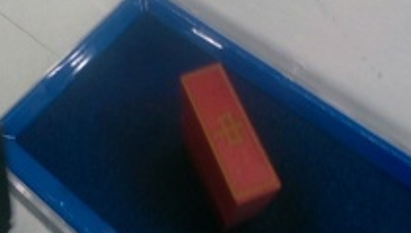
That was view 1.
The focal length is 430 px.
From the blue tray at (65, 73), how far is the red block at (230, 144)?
3.0 inches.

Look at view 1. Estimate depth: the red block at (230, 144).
3.7 inches.

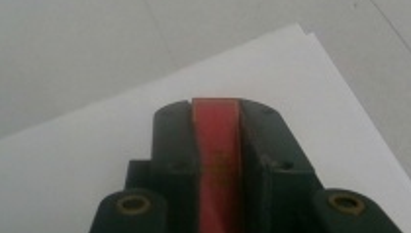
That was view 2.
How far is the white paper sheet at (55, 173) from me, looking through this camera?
6.0 inches.

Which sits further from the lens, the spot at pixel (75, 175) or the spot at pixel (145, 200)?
The spot at pixel (75, 175).

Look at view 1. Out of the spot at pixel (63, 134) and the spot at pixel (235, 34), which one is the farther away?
The spot at pixel (235, 34).

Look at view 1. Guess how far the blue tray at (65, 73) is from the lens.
5.7 inches.

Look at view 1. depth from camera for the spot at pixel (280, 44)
6.8 inches.

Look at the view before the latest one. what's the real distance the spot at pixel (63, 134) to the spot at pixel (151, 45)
1.7 inches.

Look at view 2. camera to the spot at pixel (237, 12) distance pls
7.4 inches.

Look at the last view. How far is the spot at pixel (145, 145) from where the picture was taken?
6.2 inches.

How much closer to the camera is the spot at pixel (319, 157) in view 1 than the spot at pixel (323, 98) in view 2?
1.2 inches.

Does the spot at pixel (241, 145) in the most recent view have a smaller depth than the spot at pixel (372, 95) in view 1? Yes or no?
Yes.

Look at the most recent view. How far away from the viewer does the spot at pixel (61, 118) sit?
6.4 inches.

